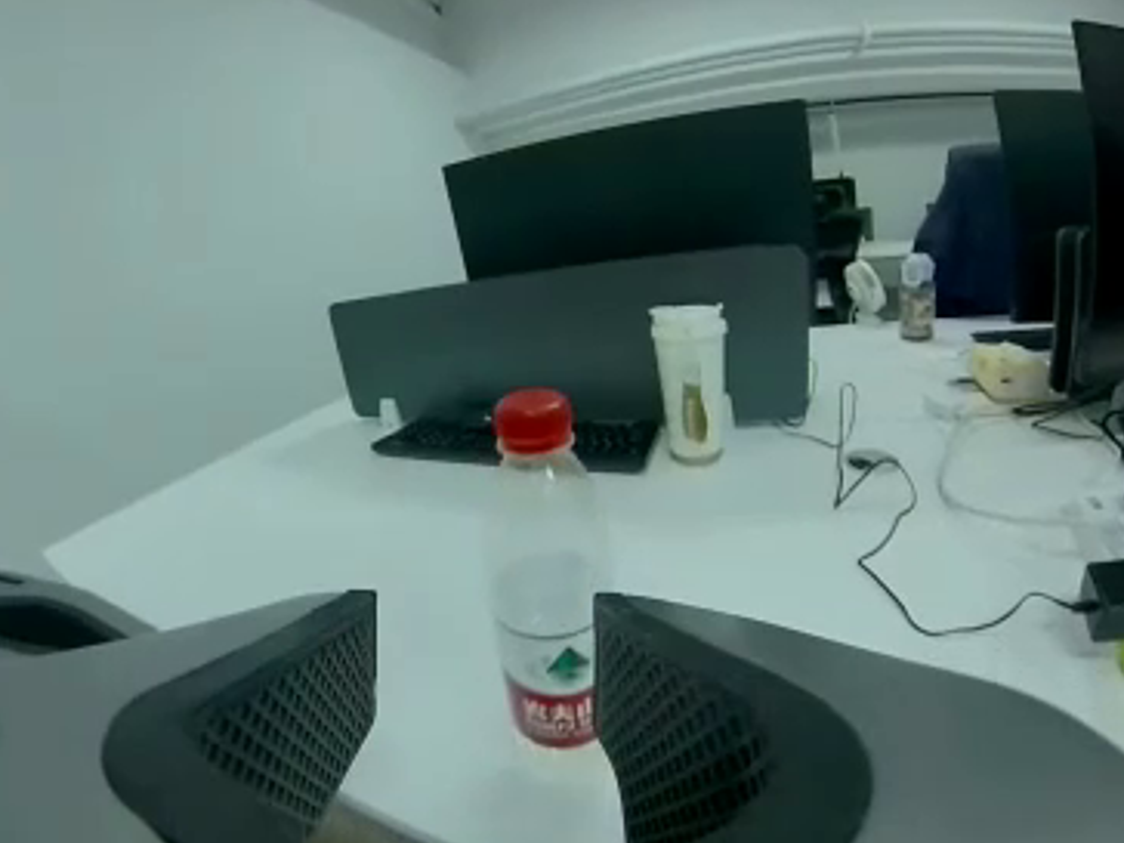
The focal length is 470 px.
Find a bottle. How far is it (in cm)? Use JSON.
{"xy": [548, 535], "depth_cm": 18.1}
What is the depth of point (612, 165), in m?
0.705
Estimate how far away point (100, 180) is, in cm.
113.0
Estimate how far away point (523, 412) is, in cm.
18.6
